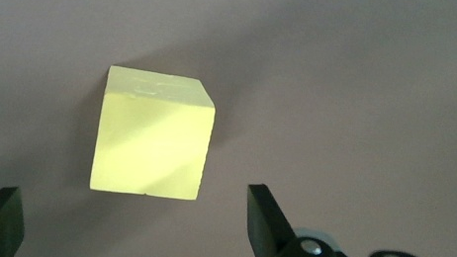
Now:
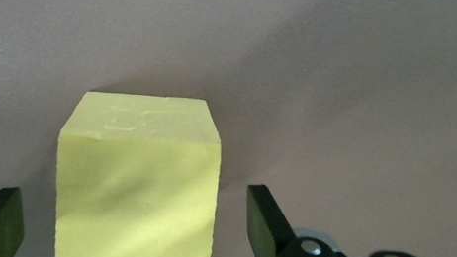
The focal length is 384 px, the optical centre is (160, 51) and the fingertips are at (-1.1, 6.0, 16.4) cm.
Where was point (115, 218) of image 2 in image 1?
[135, 154]
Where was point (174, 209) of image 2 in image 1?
[177, 151]
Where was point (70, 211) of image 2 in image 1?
[105, 147]
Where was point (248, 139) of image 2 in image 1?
[232, 109]
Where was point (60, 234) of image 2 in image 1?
[96, 164]
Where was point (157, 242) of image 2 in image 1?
[163, 173]
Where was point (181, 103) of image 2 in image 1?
[182, 80]
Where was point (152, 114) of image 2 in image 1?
[164, 85]
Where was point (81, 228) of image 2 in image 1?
[111, 160]
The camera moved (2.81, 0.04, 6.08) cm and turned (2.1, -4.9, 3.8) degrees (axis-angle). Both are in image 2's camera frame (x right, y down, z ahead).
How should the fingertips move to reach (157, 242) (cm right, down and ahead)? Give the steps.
Match in image 1: (163, 173)
Lens distortion: small
Without the rotation = (163, 173) rotated by (-2.1, 4.9, -3.8) degrees = (205, 188)
Shift in y = 188 - 242 = -54 px
Pixels from centre = 188 - 51 = 137 px
Depth = (focal length · move down - pixels from centre · move ahead) / shift = (384 · 0.04 - 137 · 6.08) / (-54) = (15.36 - 832.96) / (-54) = -817.6 / (-54) = 15.1 cm
Right of the camera = (x - centre x) · depth / focal length = (157 - 160) · 15.1 / 384 = -0.1 cm
Down from the camera = (y - centre y) · depth / focal length = (242 - 51) · 15.1 / 384 = 7.5 cm
From the fingertips = (right, down, depth) - fingertips = (-0.1, 7.5, 15.1) - (-1.1, 6.0, 16.4) = (1.0, 1.5, -1.3) cm
Between the fingers? maybe
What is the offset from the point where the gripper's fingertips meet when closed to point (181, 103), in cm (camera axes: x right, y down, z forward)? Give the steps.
Match in image 1: (182, 80)
Lens distortion: small
Without the rotation = (182, 80) rotated by (-2.1, 4.9, -3.8) degrees = (218, 92)
Shift in x = 218 - 181 = 37 px
Pixels from centre = 218 - 160 = 58 px
Depth = (focal length · move right - pixels from centre · move ahead) / shift = (384 · 2.81 - 58 · 6.08) / 37 = (1079.04 - 352.64) / 37 = 726.4 / 37 = 19.6 cm
Right of the camera = (x - centre x) · depth / focal length = (181 - 160) · 19.6 / 384 = 1.1 cm
Down from the camera = (y - centre y) · depth / focal length = (103 - 51) · 19.6 / 384 = 2.7 cm
From the fingertips = (right, down, depth) - fingertips = (1.1, 2.7, 19.6) - (-1.1, 6.0, 16.4) = (2.2, -3.3, 3.2) cm
Between the fingers? no
